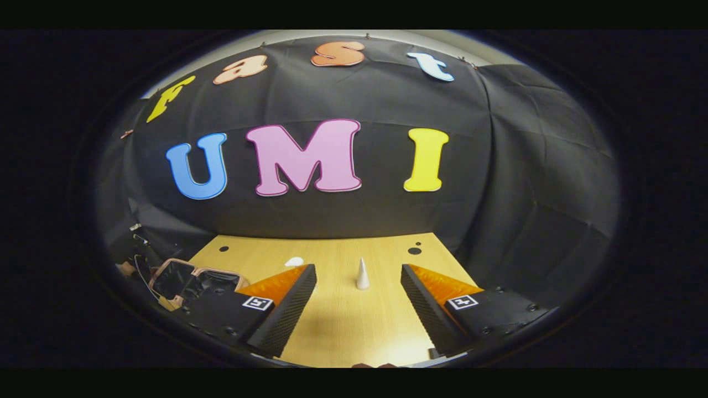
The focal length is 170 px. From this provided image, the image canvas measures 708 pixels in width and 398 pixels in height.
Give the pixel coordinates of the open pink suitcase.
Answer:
(182, 278)

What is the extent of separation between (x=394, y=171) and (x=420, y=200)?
0.176 metres

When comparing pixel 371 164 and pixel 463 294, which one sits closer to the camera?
pixel 463 294

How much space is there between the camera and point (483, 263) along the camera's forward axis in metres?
0.649

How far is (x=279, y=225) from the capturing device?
0.630 meters

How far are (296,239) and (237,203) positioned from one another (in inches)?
12.28

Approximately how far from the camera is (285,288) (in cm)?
9.9

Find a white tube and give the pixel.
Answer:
(362,275)

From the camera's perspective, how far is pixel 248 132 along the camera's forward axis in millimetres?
401

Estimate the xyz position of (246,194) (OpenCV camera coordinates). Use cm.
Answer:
(-40.7, -7.7, 52.8)

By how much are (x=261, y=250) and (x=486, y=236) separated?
3.549ft

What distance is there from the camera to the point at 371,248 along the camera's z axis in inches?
25.46

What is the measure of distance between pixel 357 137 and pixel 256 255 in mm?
627

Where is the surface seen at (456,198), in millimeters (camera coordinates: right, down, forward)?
(446, -68, 628)

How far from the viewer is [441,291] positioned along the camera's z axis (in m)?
0.089

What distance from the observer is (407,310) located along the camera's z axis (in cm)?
36.1

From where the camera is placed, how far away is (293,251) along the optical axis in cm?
62.2

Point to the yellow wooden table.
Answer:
[343, 326]

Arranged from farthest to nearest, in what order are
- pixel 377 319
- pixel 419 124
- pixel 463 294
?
pixel 419 124 > pixel 377 319 > pixel 463 294

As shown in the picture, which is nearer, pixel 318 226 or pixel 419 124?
pixel 419 124
